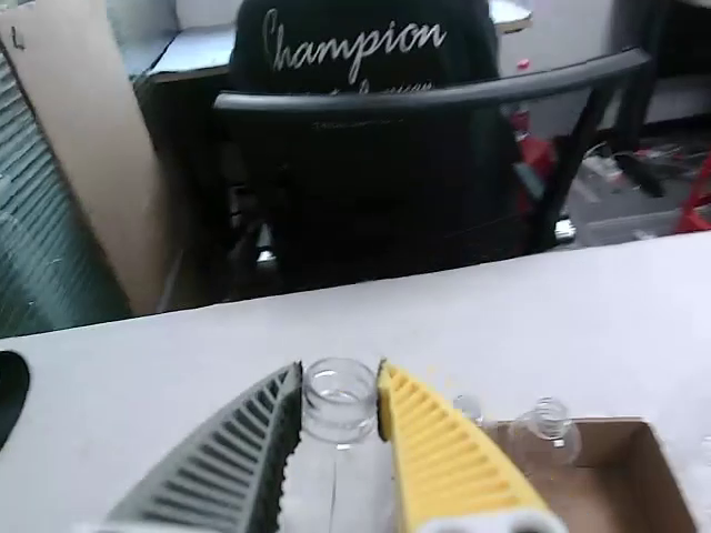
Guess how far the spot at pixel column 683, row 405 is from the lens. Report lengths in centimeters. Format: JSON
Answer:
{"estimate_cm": 37.8}
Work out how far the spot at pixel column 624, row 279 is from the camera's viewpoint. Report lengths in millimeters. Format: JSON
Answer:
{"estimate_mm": 465}
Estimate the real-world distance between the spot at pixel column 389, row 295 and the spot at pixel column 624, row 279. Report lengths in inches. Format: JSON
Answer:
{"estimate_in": 8.5}
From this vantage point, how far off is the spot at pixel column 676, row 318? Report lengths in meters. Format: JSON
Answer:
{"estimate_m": 0.432}
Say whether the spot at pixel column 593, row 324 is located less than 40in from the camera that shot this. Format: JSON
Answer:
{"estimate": true}
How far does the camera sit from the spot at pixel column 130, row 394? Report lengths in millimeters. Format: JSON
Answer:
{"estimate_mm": 415}
